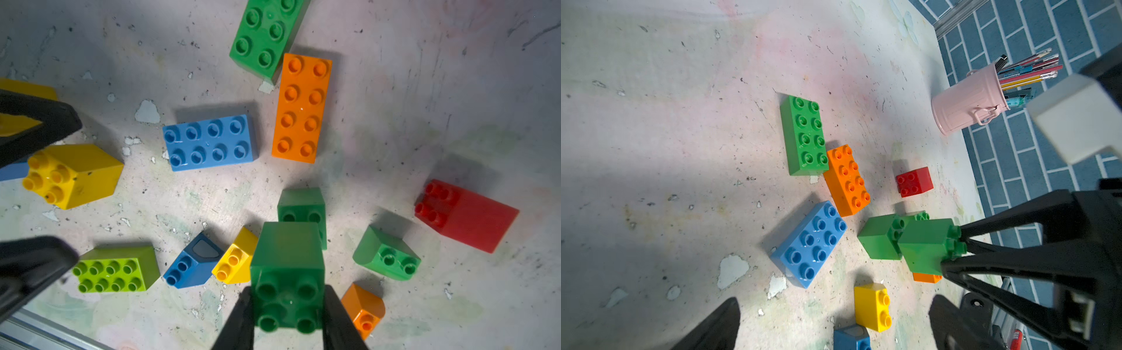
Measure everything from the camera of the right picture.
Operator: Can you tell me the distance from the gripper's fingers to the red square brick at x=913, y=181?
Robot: Measured at the fingertips, my distance to the red square brick at x=913, y=181 is 21.4 cm.
